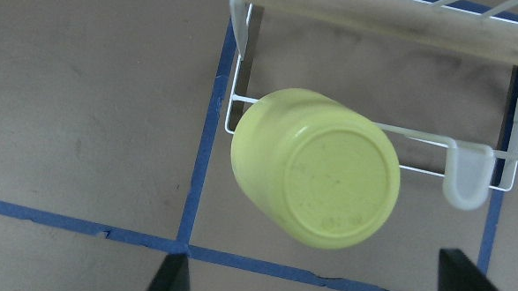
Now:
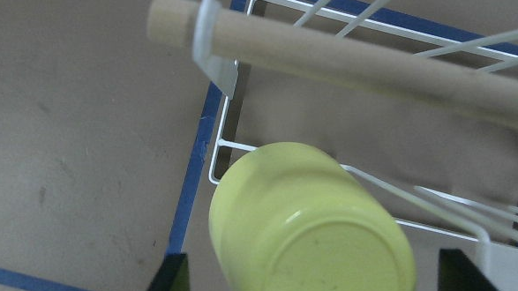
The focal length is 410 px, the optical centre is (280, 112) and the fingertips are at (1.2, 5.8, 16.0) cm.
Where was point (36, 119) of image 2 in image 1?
[70, 80]
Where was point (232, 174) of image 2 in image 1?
[250, 113]
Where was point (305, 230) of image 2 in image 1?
[315, 136]
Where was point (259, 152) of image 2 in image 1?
[273, 95]
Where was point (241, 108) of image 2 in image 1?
[251, 67]
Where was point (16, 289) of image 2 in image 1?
[58, 229]
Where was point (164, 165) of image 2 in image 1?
[185, 118]
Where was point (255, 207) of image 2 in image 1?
[273, 128]
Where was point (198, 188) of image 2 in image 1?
[215, 138]
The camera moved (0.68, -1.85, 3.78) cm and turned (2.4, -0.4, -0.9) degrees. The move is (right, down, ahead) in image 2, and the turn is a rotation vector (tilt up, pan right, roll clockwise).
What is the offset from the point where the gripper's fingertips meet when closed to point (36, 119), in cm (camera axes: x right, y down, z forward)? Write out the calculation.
In image 1: (70, 80)
Lens distortion: small
With the camera's turn undone = (70, 80) rotated by (-2.4, 0.4, 0.9) degrees = (75, 94)
Shift in x = 75 - 36 = 39 px
Pixels from centre = 75 - 280 = -205 px
Depth = (focal length * move right - pixels from centre * move ahead) / shift = (410 * 0.68 - (-205) * 3.78) / 39 = (278.8 - (-774.9)) / 39 = 1053.7 / 39 = 27.0 cm
Right of the camera = (x - centre x) * depth / focal length = (36 - 280) * 27.0 / 410 = -16.1 cm
Down from the camera = (y - centre y) * depth / focal length = (119 - 112) * 27.0 / 410 = 0.5 cm
From the fingertips = (right, down, depth) - fingertips = (-16.1, 0.5, 27.0) - (1.2, 5.8, 16.0) = (-17.3, -5.3, 11.0) cm
Between the fingers? no
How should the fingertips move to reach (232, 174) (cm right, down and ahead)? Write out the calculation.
In image 1: (250, 113)
Lens distortion: small
With the camera's turn undone = (250, 113) rotated by (-2.4, 0.4, 0.9) degrees = (253, 130)
Shift in y = 130 - 174 = -44 px
Pixels from centre = 130 - 112 = 18 px
Depth = (focal length * move down - pixels from centre * move ahead) / shift = (410 * (-1.85) - 18 * 3.78) / (-44) = (-758.5 - 68.04) / (-44) = -826.54 / (-44) = 18.8 cm
Right of the camera = (x - centre x) * depth / focal length = (232 - 280) * 18.8 / 410 = -2.2 cm
Down from the camera = (y - centre y) * depth / focal length = (174 - 112) * 18.8 / 410 = 2.8 cm
From the fingertips = (right, down, depth) - fingertips = (-2.2, 2.8, 18.8) - (1.2, 5.8, 16.0) = (-3.4, -3.0, 2.8) cm
Between the fingers? no
